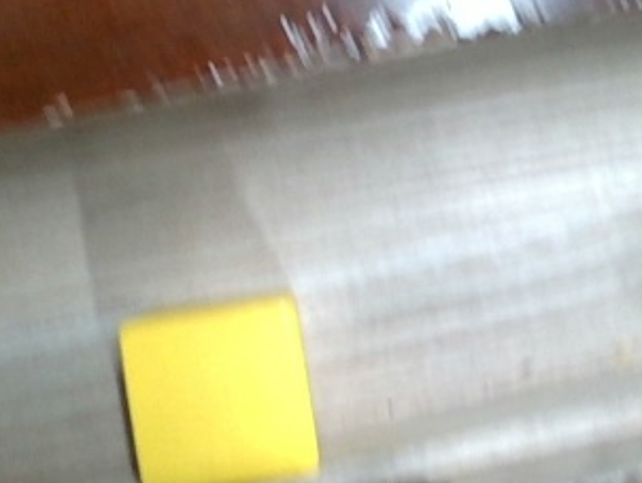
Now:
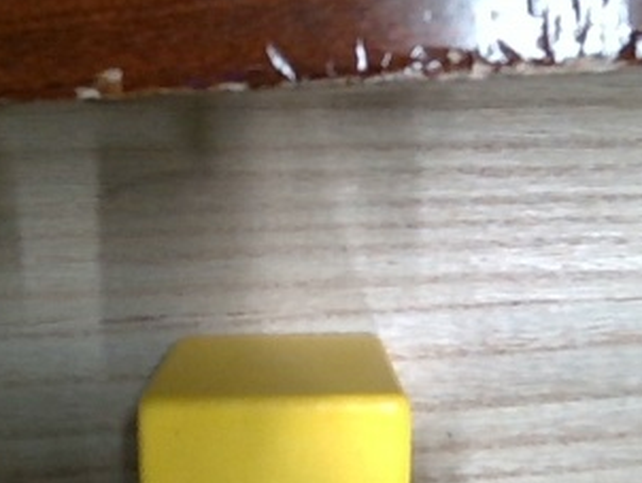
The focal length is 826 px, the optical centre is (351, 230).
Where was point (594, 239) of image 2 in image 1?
[434, 194]
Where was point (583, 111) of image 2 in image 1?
[409, 105]
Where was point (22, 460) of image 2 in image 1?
[51, 414]
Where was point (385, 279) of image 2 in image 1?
[289, 244]
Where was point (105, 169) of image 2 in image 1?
[81, 197]
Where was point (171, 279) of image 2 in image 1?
[138, 267]
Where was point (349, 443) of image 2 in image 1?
[259, 339]
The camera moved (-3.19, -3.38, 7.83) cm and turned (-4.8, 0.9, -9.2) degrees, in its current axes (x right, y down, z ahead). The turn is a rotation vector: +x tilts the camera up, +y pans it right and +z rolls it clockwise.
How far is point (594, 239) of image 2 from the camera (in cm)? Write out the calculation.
Same point in image 1: (434, 194)
Lens distortion: small
With the camera's turn undone = (434, 194) rotated by (4.8, -0.9, 9.2) degrees = (432, 137)
Shift in x = 432 - 594 = -162 px
Pixels from centre = 432 - 351 = 81 px
Depth = (focal length * move right - pixels from centre * move ahead) / shift = (826 * (-3.19) - 81 * 7.83) / (-162) = (-2634.94 - 634.23) / (-162) = -3269.17 / (-162) = 20.2 cm
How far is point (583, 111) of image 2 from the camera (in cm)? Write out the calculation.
Same point in image 1: (409, 105)
Lens distortion: small
With the camera's turn undone = (409, 105) rotated by (4.8, -0.9, 9.2) degrees = (422, 44)
Shift in x = 422 - 583 = -161 px
Pixels from centre = 422 - 351 = 71 px
Depth = (focal length * move right - pixels from centre * move ahead) / shift = (826 * (-3.19) - 71 * 7.83) / (-161) = (-2634.94 - 555.93) / (-161) = -3190.87 / (-161) = 19.8 cm
